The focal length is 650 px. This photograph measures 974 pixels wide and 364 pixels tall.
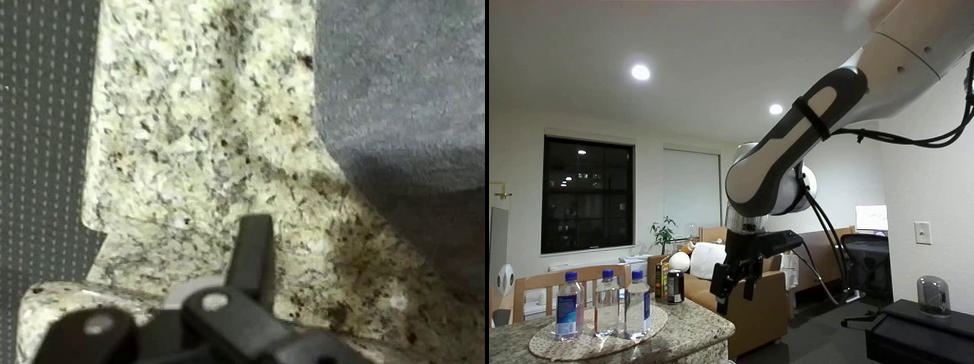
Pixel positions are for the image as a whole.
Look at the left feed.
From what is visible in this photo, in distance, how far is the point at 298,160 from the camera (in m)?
0.457

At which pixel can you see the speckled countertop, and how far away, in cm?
[185, 48], 42.6 cm

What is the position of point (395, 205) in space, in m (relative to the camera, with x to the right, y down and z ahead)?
(0.109, 0.017, 0.456)

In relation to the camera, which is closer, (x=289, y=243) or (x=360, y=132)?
(x=360, y=132)

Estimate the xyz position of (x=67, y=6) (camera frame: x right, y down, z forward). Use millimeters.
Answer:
(-355, -361, 1405)

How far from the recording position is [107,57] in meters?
0.444

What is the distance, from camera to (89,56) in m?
1.442

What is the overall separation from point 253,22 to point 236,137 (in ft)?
0.277

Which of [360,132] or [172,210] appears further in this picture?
[172,210]

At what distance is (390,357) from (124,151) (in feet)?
0.819

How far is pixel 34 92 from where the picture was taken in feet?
4.991

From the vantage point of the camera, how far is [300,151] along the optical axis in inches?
17.86

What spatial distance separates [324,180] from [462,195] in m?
0.097

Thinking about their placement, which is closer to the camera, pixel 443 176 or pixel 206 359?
pixel 206 359

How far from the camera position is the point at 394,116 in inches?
16.10

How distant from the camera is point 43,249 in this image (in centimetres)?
177.3

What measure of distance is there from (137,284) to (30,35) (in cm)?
109.5

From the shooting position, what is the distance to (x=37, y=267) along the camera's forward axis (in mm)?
1811
